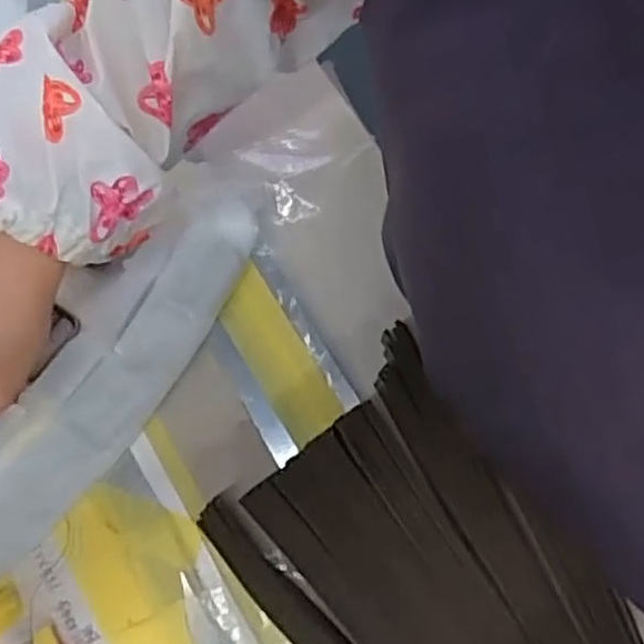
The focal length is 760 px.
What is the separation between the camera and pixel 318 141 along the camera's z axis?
461 millimetres

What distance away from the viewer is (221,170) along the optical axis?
439 mm

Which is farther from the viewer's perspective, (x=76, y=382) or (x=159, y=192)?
(x=76, y=382)

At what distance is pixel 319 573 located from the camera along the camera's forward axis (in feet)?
1.249

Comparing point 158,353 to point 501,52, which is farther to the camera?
point 158,353

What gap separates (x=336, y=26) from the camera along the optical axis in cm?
37.9

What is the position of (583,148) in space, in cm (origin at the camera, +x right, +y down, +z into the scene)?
(7.4, -5.0, 21.5)

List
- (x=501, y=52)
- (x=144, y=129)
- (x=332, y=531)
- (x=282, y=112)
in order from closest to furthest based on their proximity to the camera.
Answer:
(x=501, y=52) < (x=144, y=129) < (x=332, y=531) < (x=282, y=112)

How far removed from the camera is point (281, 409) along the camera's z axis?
428 mm

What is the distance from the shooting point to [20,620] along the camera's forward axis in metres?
0.404

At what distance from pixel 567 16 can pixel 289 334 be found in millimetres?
263

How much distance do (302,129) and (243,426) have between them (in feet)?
0.599

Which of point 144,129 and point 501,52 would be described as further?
point 144,129

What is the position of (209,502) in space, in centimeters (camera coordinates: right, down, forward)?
(-6.0, 9.3, 41.4)

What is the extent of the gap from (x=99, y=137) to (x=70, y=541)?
8.56 inches

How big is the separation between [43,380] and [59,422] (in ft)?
0.080

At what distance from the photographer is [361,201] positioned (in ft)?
1.472

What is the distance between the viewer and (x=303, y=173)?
452 millimetres

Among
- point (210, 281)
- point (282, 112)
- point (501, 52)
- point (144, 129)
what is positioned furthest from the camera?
point (282, 112)

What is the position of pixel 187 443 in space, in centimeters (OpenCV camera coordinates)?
(-7.3, 6.4, 41.9)

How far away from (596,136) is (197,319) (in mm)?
259

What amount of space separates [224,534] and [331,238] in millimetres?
171

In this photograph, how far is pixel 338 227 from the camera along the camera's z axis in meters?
0.443
